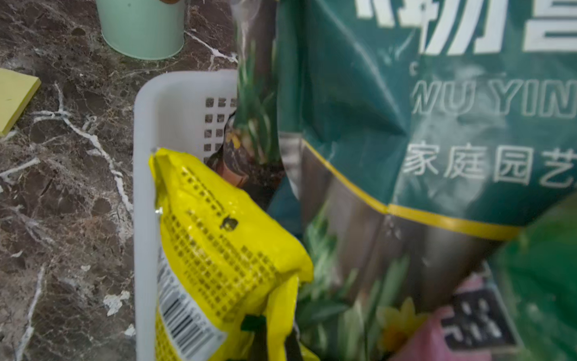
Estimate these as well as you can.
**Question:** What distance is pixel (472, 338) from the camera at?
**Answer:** 7 cm

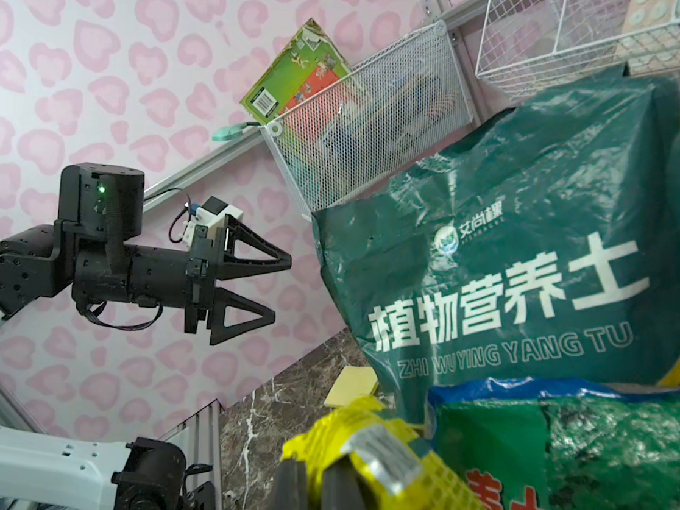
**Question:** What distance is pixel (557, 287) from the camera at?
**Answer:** 22 cm

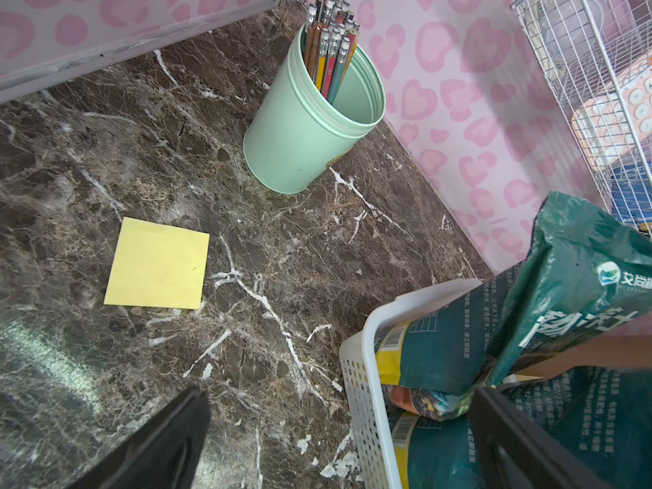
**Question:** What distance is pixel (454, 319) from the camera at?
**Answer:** 25 cm

